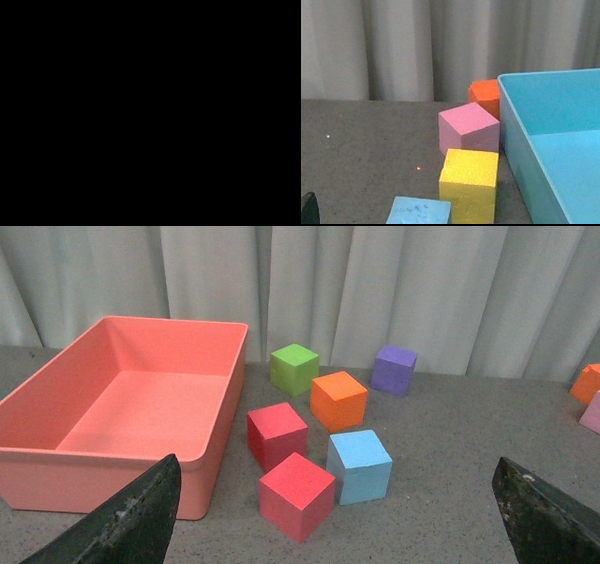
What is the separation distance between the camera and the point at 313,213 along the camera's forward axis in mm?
97

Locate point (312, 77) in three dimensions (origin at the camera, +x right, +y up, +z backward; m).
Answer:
(-0.234, 0.058, -0.709)

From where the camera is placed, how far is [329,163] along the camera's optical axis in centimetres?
56.9

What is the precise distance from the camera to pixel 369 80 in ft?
2.45

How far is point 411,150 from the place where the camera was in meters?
0.59

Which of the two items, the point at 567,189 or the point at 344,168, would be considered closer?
the point at 567,189

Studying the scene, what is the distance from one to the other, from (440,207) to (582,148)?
27.4cm

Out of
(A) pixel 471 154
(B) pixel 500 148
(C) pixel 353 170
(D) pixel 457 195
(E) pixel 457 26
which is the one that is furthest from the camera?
(E) pixel 457 26

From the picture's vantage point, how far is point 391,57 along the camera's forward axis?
705 mm

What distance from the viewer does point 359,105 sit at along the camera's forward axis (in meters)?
0.70

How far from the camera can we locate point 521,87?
1.935 feet

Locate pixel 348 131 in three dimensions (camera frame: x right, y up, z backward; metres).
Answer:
(-0.155, -0.030, -0.637)

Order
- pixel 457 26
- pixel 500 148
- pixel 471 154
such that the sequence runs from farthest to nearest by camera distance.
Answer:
pixel 457 26
pixel 500 148
pixel 471 154

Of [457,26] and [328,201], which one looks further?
[457,26]

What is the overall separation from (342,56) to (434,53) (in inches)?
6.01

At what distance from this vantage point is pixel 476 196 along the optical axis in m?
0.44

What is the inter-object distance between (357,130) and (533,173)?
0.30m

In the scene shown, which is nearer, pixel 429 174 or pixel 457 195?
pixel 457 195

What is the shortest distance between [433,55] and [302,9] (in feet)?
0.72

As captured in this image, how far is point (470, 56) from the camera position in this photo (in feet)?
2.35

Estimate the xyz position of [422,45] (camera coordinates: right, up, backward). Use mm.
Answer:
(-45, 107, -683)

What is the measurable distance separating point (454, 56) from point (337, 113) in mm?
219

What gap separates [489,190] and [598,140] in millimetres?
257
